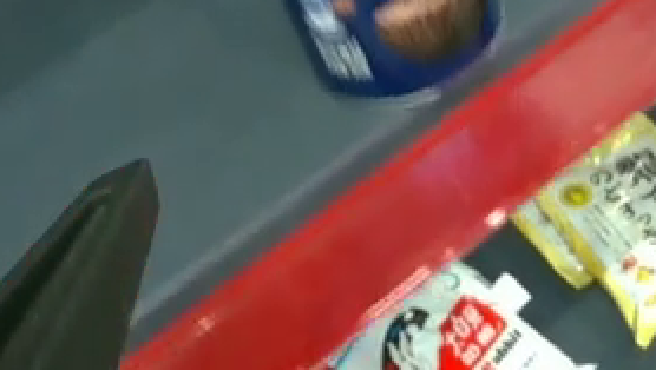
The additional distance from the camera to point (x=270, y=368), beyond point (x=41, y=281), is 13.6 centimetres.
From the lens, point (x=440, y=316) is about 60.8 centimetres away.
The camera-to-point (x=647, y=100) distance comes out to 26.3 centimetres.
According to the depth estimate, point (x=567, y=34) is 24.7 centimetres from the camera.
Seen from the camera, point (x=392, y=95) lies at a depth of 24.1 centimetres.
